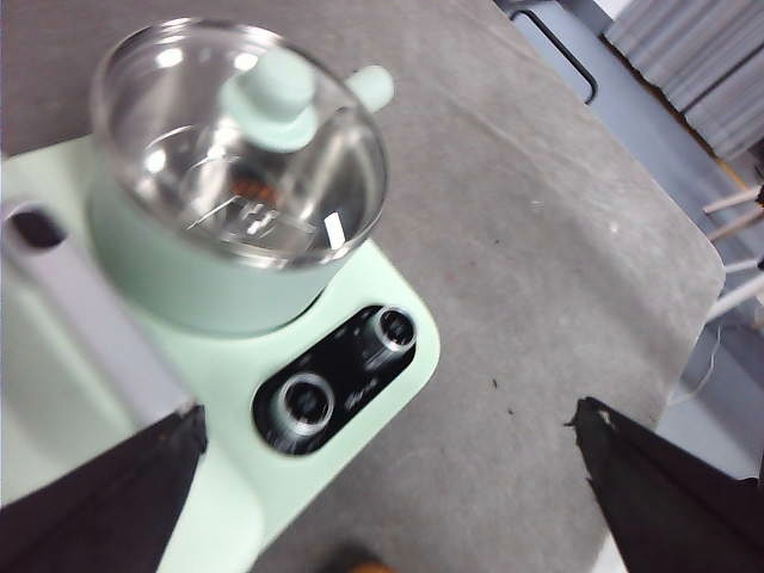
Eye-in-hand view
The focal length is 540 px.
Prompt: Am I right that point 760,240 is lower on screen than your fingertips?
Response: No

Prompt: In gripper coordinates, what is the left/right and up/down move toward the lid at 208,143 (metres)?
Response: Left: 0.102 metres / up: 0.040 metres

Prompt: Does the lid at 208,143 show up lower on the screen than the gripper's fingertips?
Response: No

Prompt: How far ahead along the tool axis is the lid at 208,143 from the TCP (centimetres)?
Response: Roughly 20.4 centimetres

